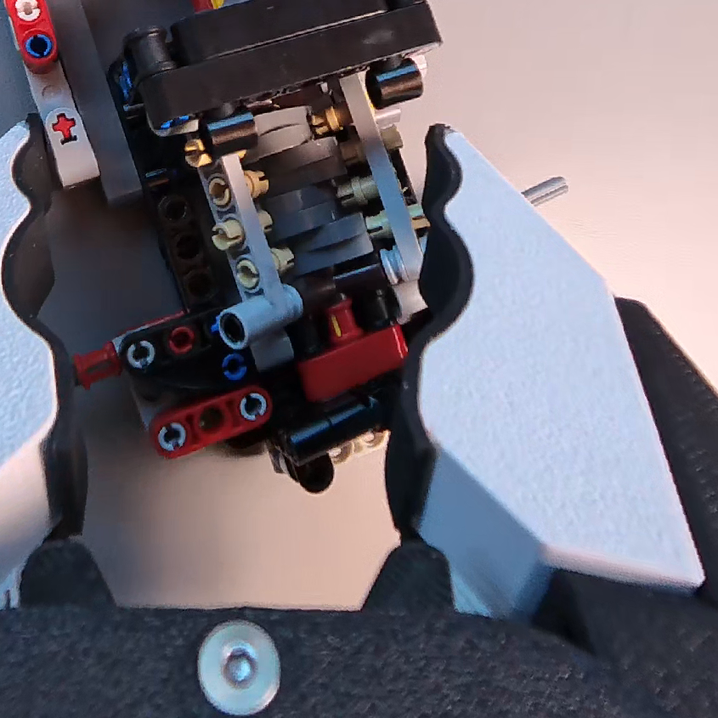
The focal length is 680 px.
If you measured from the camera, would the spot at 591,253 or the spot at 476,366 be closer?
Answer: That's the spot at 476,366.
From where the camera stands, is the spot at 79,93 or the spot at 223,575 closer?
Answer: The spot at 79,93.
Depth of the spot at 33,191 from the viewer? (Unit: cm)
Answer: The camera is 10.2 cm from the spot at 33,191.
